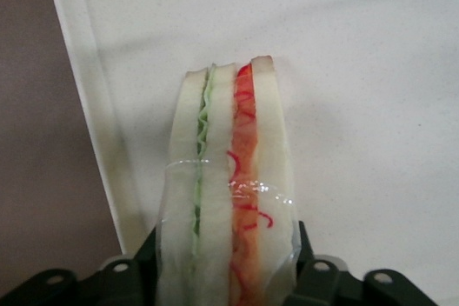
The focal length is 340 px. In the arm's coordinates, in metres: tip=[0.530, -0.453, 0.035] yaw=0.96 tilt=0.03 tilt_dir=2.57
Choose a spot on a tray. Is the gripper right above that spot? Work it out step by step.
Tray: pixel (393, 21)
Where the gripper would land: (232, 235)
Offset right in the image ≈ 0.084 m
Offset up in the image ≈ 0.105 m
Image right, in the arm's axes = (cos(yaw), sin(yaw)) = (cos(0.96), sin(0.96)) = (0.574, 0.819)
Image up, in the arm's axes = (-sin(yaw), cos(yaw)) = (-0.819, 0.574)
Move = offset right × image right + offset up × image up = 0.084 × (0.574, 0.819) + 0.105 × (-0.819, 0.574) = (-0.038, 0.129) m
Goal = tip + move = (0.530, -0.453) + (-0.038, 0.129) = (0.492, -0.324) m
Length of the move = √((-0.038)² + 0.129²) = 0.134 m
Lined up (within 0.02 m)? 0.134 ≥ 0.02, so no
